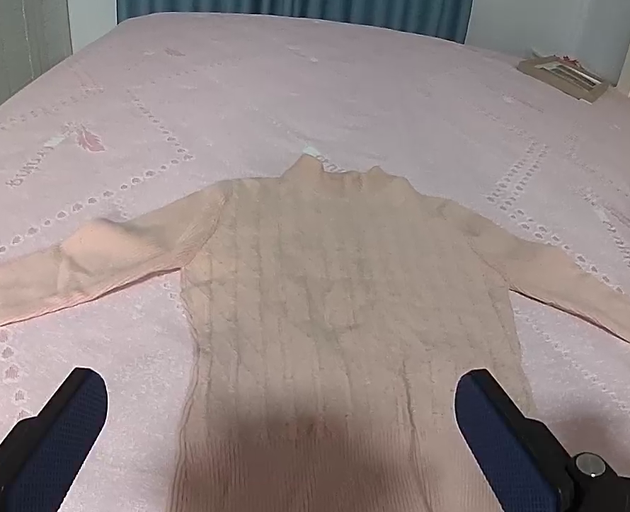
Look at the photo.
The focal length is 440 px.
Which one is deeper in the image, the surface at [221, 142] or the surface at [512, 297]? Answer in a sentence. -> The surface at [221, 142] is further.
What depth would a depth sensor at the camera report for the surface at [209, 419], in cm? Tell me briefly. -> 33.2 centimetres, roughly.
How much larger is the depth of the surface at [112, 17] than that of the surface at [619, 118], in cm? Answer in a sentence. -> The surface at [112, 17] is farther by 79.1 centimetres.
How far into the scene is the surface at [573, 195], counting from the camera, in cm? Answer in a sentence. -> The depth is 72.2 centimetres.
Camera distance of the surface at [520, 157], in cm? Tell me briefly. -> Maybe 80.6 centimetres.
